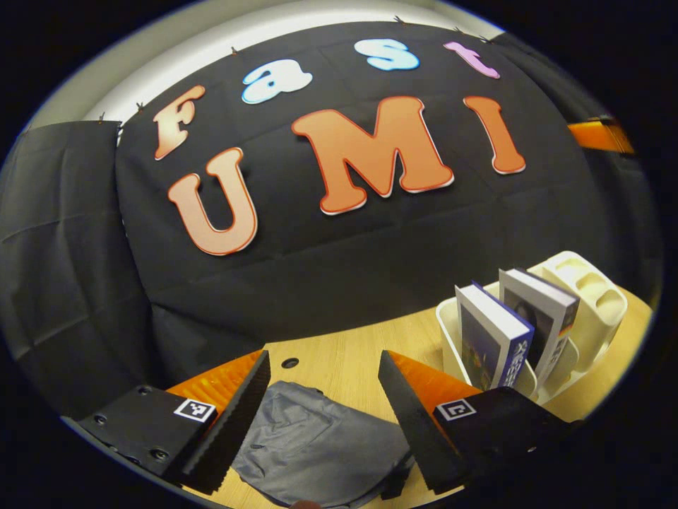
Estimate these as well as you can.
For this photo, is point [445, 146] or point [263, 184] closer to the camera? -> point [445, 146]
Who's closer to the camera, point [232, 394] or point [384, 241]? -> point [232, 394]
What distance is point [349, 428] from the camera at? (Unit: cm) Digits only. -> 28.2
